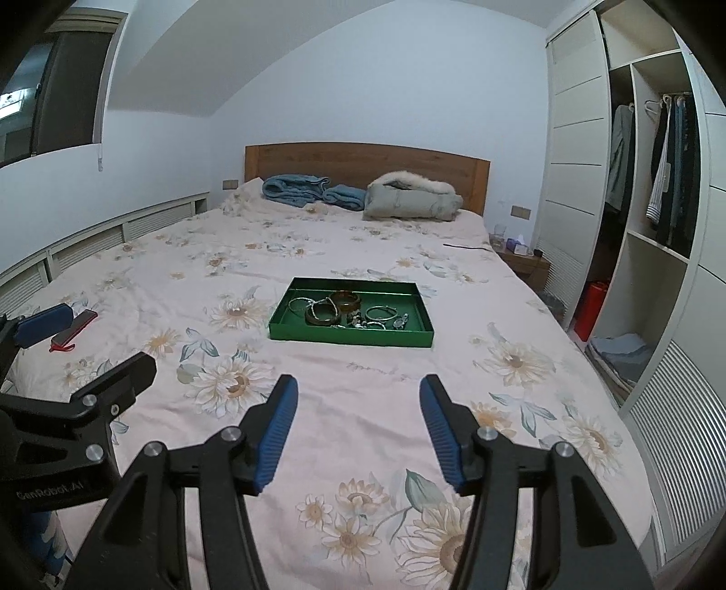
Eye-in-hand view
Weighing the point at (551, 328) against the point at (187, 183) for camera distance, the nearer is the point at (551, 328).
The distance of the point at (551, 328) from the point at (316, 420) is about 0.598 m.
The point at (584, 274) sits 1.169 m from the camera.
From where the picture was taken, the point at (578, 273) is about 1.229 m away.
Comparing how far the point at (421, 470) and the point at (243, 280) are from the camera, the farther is the point at (243, 280).
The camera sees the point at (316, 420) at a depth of 0.337 m.
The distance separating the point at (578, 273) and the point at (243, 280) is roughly 1.659 m.
